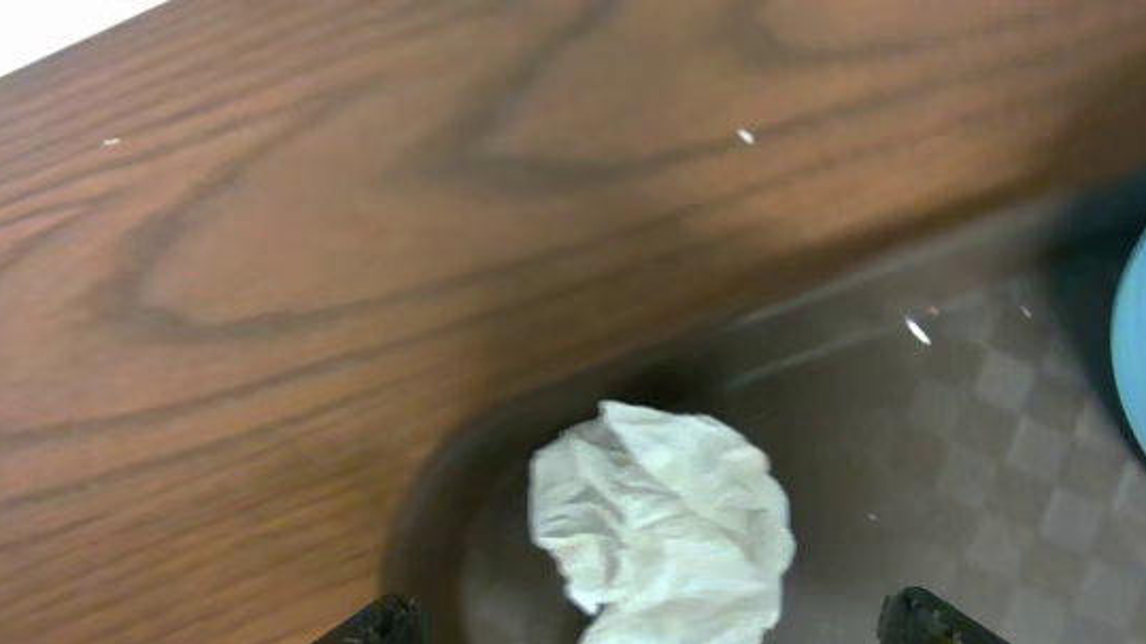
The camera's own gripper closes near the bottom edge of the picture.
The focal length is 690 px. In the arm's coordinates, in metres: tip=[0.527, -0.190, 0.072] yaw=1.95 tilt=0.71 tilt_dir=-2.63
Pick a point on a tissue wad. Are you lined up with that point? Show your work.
Tissue wad: pixel (658, 502)
Spot straight below the gripper: (666, 607)
Error right in the picture: about -0.002 m
Error up in the picture: about 0.021 m
Picture right, in the arm's axes = (cos(yaw), sin(yaw)) = (cos(1.95), sin(1.95)) = (-0.370, 0.929)
Picture up, in the arm's axes = (-sin(yaw), cos(yaw)) = (-0.929, -0.370)
Move = error right * picture right + error up * picture up = -0.002 * (-0.370, 0.929) + 0.021 * (-0.929, -0.370) = (-0.019, -0.010) m
New position = tip + move = (0.527, -0.190) + (-0.019, -0.010) = (0.508, -0.200) m
Distance to move = sqrt((-0.019)^2 + (-0.010)^2) = 0.021 m
Lined up (within 0.02 m)? 0.021 >= 0.02, so no
